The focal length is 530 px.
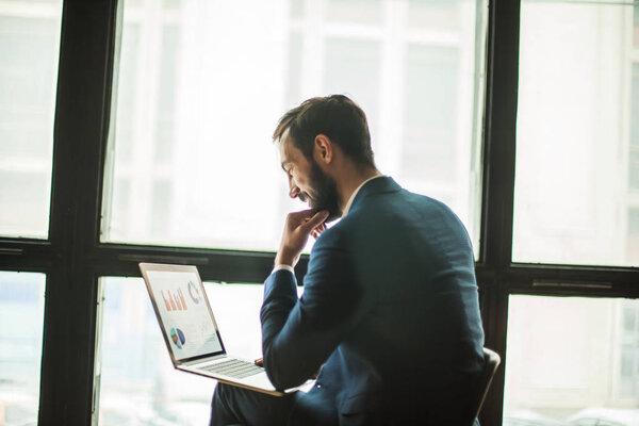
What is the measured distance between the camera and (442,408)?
1047 millimetres

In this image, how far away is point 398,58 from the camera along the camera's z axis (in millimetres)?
1998

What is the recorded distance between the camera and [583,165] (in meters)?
2.02

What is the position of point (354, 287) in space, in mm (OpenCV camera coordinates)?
(71, 151, 1072)

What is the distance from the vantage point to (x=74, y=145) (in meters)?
1.85

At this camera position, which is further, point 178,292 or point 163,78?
point 163,78

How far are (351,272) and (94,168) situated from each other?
46.7 inches

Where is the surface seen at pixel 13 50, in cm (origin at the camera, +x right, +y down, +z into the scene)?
(-111, -59, 191)

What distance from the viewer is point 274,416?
125cm

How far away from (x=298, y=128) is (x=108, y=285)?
38.8 inches

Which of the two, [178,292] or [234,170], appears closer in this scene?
[178,292]

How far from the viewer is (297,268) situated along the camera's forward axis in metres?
1.86

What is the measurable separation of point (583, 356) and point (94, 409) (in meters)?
1.83

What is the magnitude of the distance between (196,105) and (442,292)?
1.26m

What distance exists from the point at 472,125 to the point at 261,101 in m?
0.80

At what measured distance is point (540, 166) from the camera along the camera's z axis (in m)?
2.00

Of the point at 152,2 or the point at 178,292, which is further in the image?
the point at 152,2

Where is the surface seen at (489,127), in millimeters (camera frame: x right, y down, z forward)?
(629, -318, 1948)

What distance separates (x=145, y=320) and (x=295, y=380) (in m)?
0.98

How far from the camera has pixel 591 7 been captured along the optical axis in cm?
205

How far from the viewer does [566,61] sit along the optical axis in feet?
6.68
